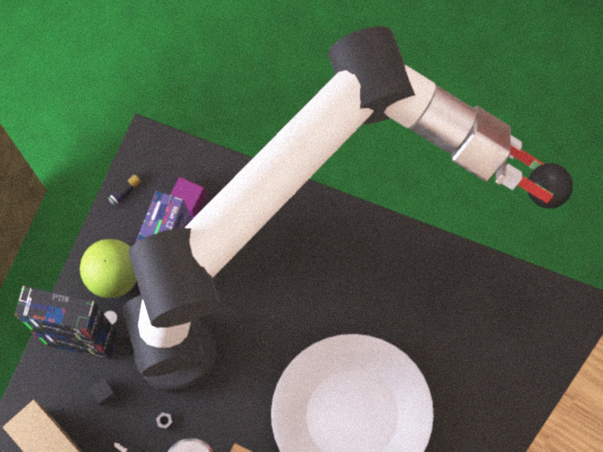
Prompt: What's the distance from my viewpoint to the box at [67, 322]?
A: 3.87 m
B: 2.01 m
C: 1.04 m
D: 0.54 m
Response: B

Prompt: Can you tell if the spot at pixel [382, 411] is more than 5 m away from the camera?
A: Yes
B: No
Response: B

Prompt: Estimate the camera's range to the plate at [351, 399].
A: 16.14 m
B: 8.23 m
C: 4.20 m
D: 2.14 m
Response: D

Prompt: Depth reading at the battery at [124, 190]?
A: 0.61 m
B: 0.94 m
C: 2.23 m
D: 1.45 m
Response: C

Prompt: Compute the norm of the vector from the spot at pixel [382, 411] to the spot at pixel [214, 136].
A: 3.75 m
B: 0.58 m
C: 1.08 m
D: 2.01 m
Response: C

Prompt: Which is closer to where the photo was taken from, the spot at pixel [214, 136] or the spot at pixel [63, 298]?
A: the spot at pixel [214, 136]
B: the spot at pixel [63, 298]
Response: B

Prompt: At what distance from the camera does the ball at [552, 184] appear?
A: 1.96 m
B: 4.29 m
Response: A

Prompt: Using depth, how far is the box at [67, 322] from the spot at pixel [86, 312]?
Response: 0.03 m

